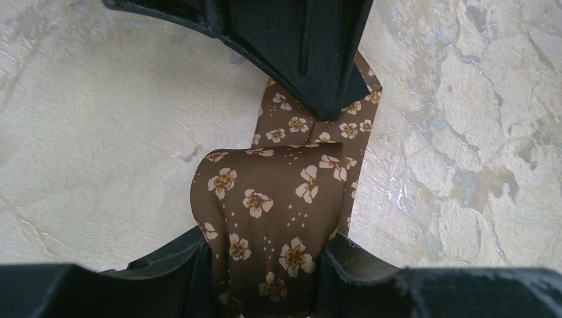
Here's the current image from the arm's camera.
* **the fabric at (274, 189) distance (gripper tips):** 6 centimetres.
